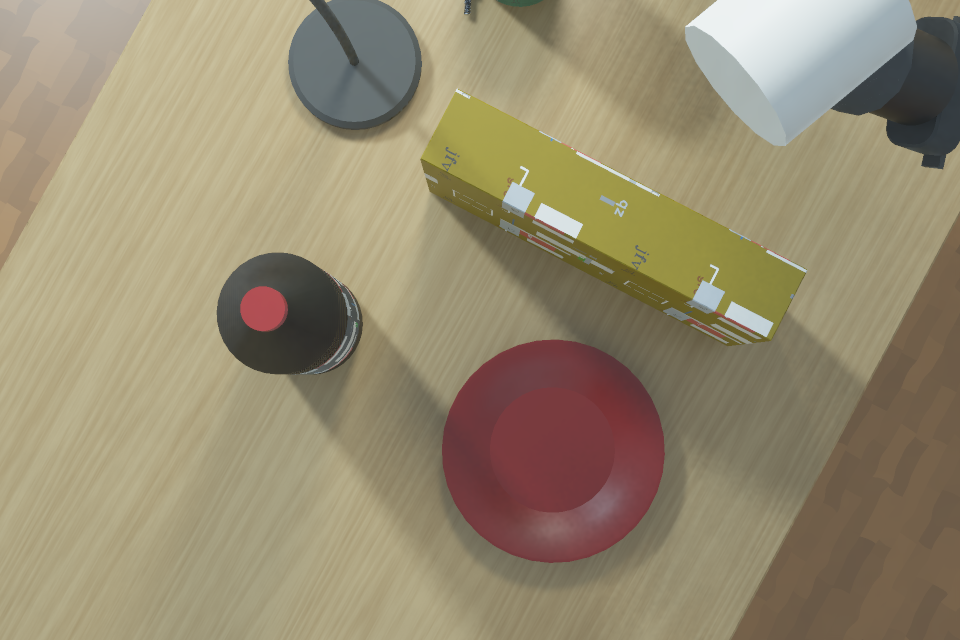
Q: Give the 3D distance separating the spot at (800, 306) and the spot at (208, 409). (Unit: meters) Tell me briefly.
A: Approximately 0.52 metres.
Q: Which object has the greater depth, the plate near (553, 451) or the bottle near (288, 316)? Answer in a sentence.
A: It would be the plate.
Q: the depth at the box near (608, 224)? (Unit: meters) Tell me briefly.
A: Estimated at 1.17 metres.
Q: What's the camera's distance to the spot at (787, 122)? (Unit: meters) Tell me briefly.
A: Estimated at 0.96 metres.
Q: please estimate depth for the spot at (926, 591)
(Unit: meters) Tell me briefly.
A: 2.18 metres from the camera.
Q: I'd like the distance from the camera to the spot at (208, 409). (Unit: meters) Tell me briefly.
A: About 1.38 metres from the camera.
